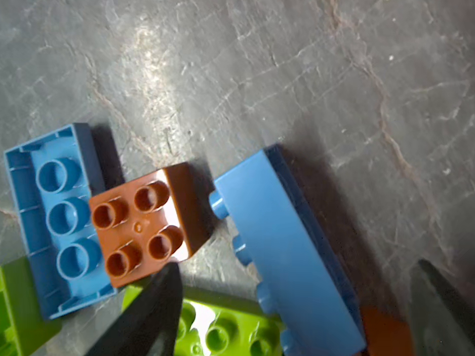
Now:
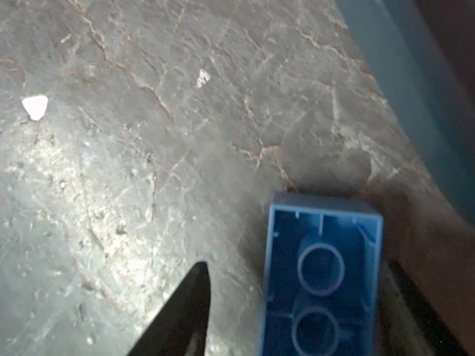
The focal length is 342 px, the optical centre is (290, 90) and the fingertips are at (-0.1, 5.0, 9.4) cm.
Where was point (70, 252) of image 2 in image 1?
[380, 112]
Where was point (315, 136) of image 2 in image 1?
out of view
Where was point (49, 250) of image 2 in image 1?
[364, 103]
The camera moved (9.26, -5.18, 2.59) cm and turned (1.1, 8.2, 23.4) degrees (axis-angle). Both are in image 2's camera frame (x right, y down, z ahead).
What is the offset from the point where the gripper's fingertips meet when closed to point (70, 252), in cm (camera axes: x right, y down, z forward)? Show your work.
In image 1: (380, 112)
Lens distortion: small
Without the rotation = (380, 112) rotated by (-1.1, -8.2, -23.4) degrees = (333, 91)
Shift in x = 333 - 70 = 263 px
Pixels from centre = 333 - 290 = 43 px
Depth = (focal length * move right - pixels from centre * move ahead) / shift = (342 * 9.26 - 43 * 2.59) / 263 = (3166.92 - 111.37) / 263 = 3055.55 / 263 = 11.6 cm
Right of the camera: about -7.5 cm
Down from the camera: about 5.2 cm
Offset = (right, down, depth) - fingertips = (-7.5, 5.2, 11.6) - (-0.1, 5.0, 9.4) = (-7.4, 0.2, 2.2) cm
Between the fingers? no
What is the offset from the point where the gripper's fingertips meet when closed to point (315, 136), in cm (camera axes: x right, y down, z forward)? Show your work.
In image 1: out of view, so can't triangulate
Depth: about 12.0 cm
Right of the camera = (x - centre x) * depth / focal length = (315 - 290) * 12.0 / 342 = 0.9 cm
Down from the camera = (y - centre y) * depth / focal length = (136 - 90) * 12.0 / 342 = 1.6 cm
Offset = (right, down, depth) - fingertips = (0.9, 1.6, 12.0) - (-0.1, 5.0, 9.4) = (1.0, -3.4, 2.6) cm
Between the fingers? no
